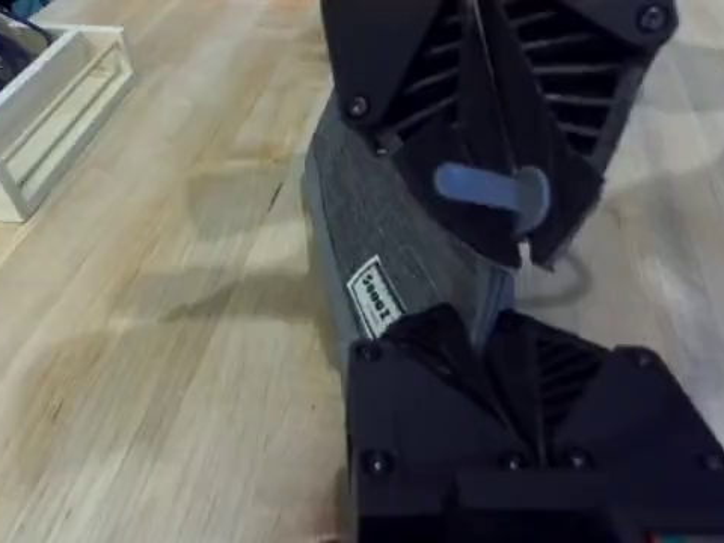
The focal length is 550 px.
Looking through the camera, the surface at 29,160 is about 13 in away.
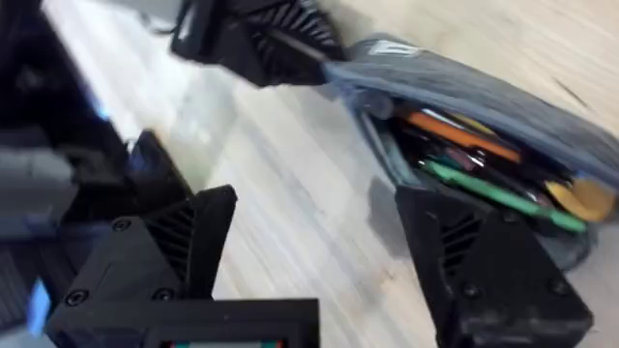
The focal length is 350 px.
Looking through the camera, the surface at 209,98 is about 18 in away.
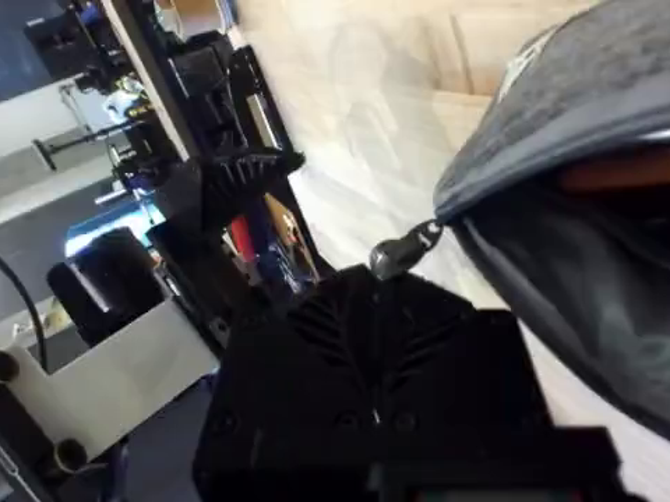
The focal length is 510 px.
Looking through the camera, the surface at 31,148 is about 142 in away.
